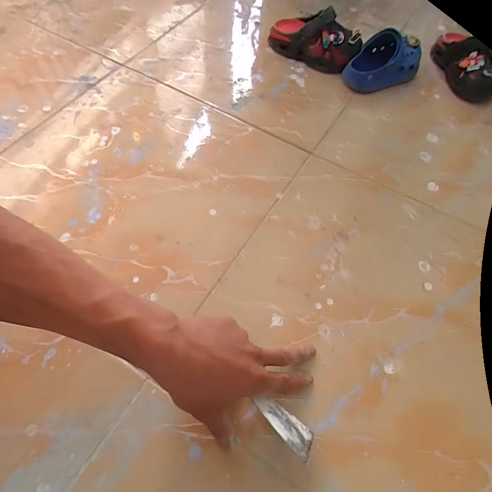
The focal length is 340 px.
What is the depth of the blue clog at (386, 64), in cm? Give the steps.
Edge pixels: (344, 68), (418, 68)
True size ~ 13.9 cm
Size in pixels = 418 - 344 = 74 px
Depth = focal length * true size / size in pixels = 340 * 13.9 / 74 = 63.9 cm
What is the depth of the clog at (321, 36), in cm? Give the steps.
Edge pixels: (268, 39), (362, 40)
True size ~ 17.8 cm
Size in pixels = sqrt((362 - 268)**2 + (40 - 39)**2) = 94 px
Depth = focal length * true size / size in pixels = 340 * 17.8 / 94 = 64.4 cm
